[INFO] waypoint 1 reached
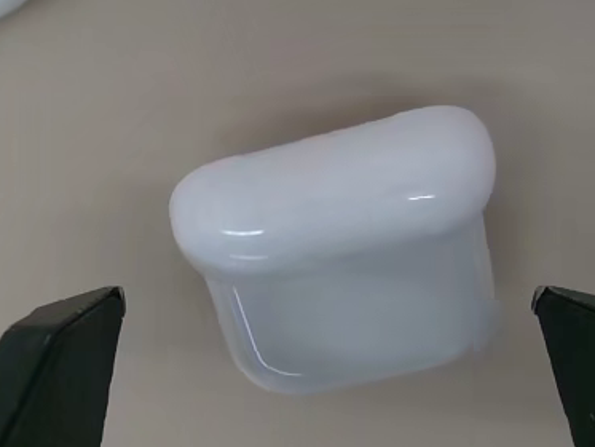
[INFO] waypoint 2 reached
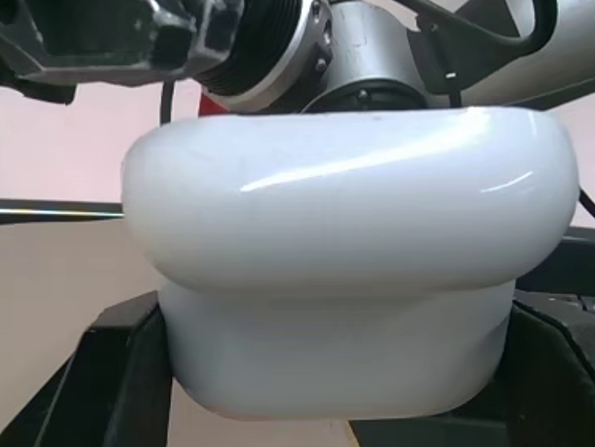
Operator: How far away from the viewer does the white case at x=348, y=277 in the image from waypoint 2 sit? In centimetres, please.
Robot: About 7.2 centimeters
